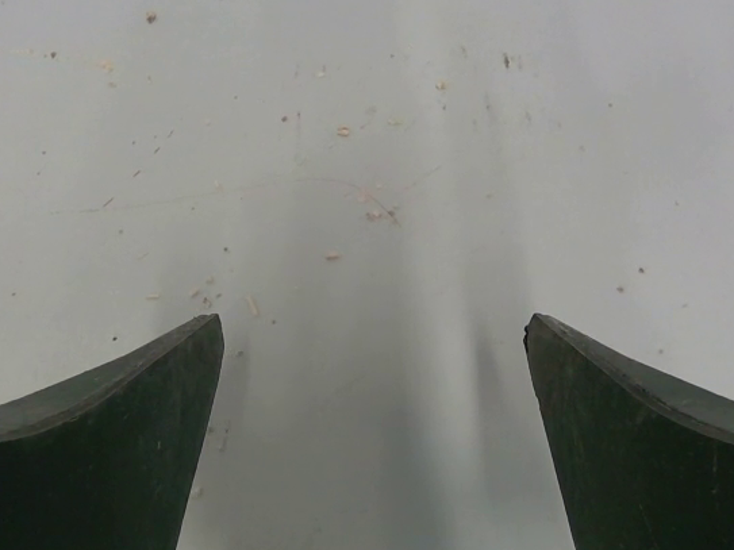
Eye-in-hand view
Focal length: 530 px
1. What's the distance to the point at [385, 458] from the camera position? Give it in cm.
It's roughly 20.5 centimeters from the lens.
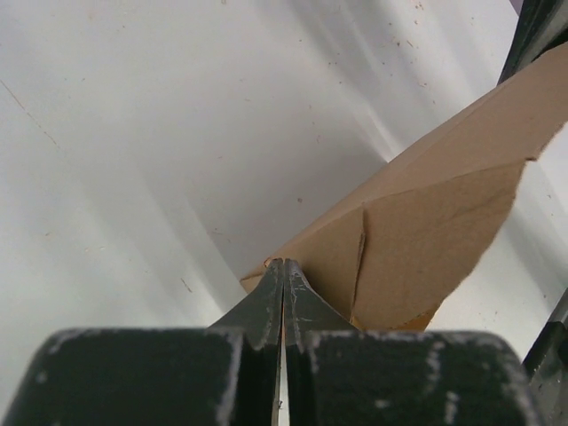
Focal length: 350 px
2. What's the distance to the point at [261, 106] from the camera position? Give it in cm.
It's roughly 27.2 centimeters from the lens.
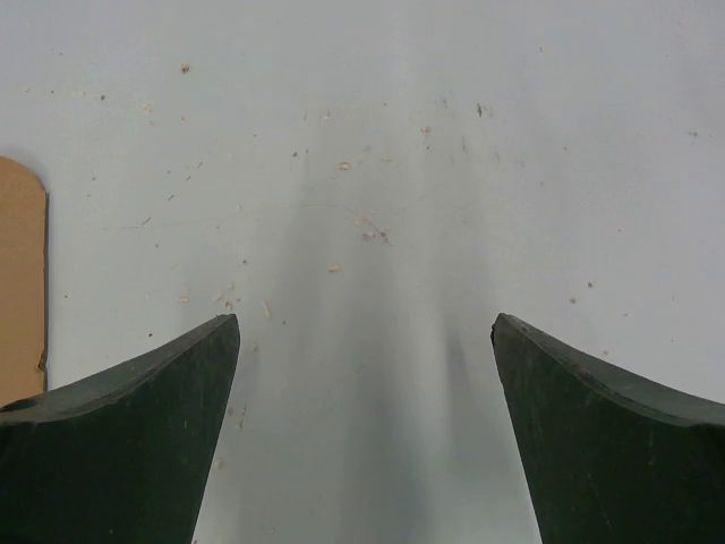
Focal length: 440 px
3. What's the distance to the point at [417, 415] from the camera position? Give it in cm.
It's roughly 20.3 centimeters from the lens.
